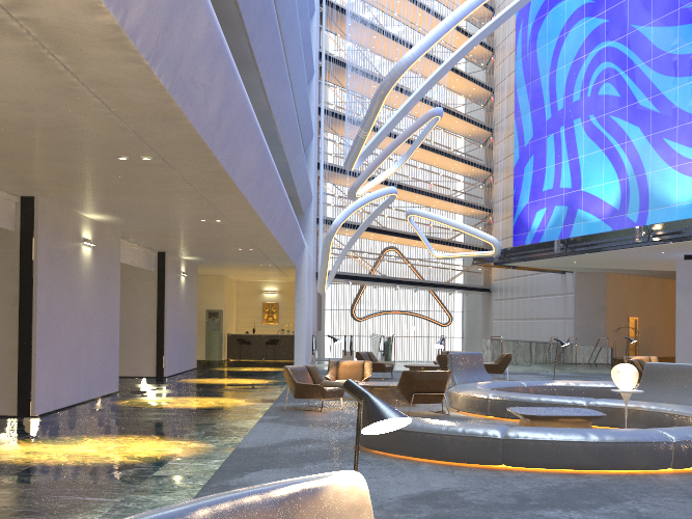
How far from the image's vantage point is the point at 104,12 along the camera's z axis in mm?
5970

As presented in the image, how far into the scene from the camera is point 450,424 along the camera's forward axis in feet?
32.7

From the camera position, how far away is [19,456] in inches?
398

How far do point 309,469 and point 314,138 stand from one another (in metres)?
30.3

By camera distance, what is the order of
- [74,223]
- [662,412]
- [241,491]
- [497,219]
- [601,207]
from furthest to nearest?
[497,219] → [601,207] → [74,223] → [662,412] → [241,491]

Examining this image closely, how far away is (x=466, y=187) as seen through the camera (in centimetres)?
5660

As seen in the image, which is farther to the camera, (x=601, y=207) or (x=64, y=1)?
(x=601, y=207)

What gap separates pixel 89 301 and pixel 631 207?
21134mm

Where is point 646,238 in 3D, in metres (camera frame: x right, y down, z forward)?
(9.39, -0.65, 28.70)

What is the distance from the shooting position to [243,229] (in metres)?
19.3

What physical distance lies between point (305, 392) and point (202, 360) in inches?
854

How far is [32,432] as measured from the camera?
1231 centimetres

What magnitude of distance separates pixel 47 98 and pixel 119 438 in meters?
5.14

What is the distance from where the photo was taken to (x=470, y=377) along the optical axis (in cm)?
1780

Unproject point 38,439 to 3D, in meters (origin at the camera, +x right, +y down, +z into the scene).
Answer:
(-3.89, 2.28, 11.55)

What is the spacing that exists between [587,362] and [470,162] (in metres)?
19.3

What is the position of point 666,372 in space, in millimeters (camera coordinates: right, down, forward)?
(4768, 1674, 13549)

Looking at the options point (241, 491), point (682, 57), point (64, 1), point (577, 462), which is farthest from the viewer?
point (682, 57)

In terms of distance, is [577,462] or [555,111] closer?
[577,462]

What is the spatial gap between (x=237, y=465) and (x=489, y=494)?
284 centimetres

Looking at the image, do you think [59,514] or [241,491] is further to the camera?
[59,514]

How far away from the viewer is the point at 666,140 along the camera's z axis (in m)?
30.5

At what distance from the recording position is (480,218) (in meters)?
62.6
